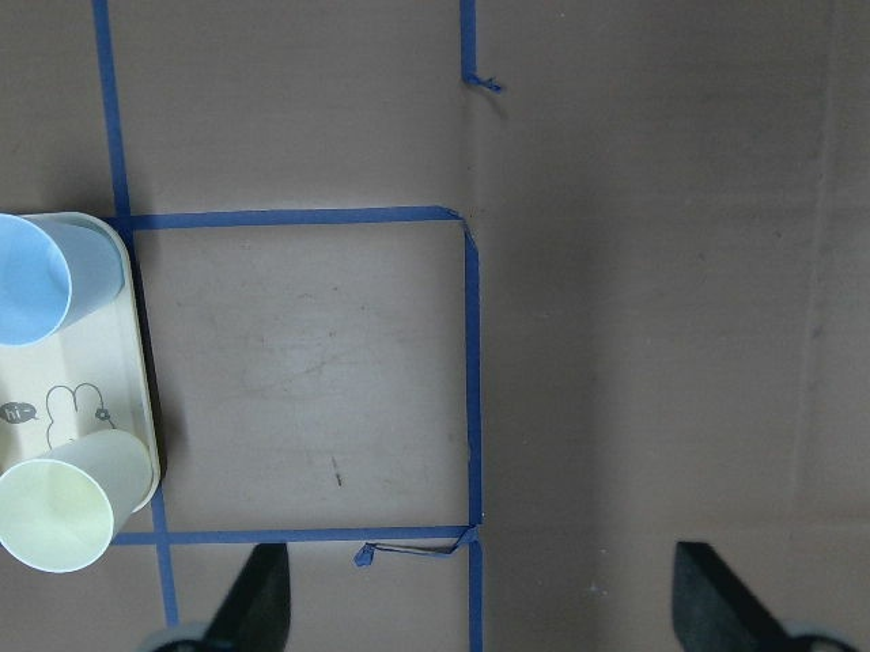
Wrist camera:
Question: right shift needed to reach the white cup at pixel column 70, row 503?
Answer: Nope.

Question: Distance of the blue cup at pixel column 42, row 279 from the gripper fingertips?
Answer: 40.7 cm.

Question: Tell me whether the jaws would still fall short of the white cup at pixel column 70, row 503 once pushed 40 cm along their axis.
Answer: Nope.

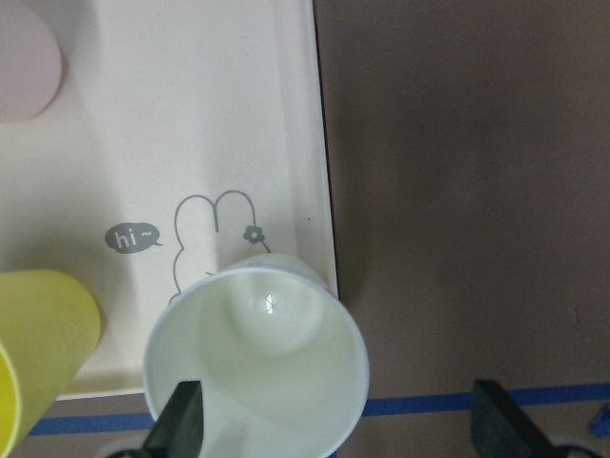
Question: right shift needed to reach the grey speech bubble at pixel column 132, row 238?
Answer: Nope.

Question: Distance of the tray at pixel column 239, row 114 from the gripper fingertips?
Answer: 13.8 cm.

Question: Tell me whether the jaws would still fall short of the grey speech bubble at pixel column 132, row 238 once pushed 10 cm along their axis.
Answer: Nope.

